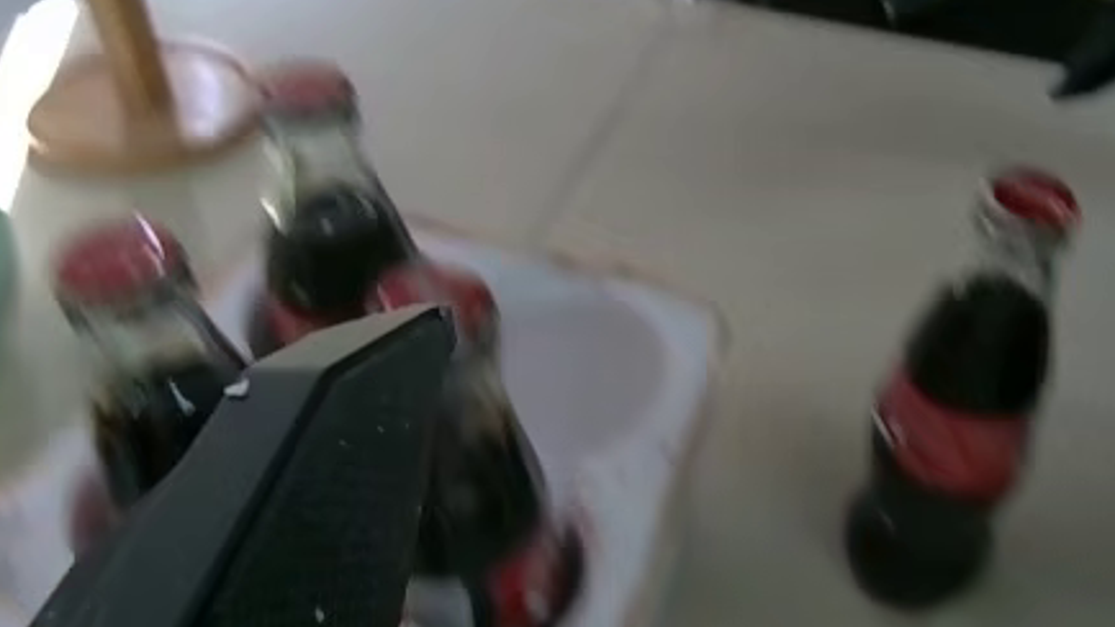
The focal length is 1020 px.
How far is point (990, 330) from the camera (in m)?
0.308
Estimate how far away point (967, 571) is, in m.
0.370
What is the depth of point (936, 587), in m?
0.368
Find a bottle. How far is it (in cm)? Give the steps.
Pixel: (954, 407)
Endpoints: (897, 370), (1034, 406)
Size in pixels = √((1034 − 897)² + (406 − 370)²) = 142 px
Physical size ≈ 4.5 cm
Distance = focal length × physical size / size in pixels = 1020 × 4.5 / 142 = 32.3 cm
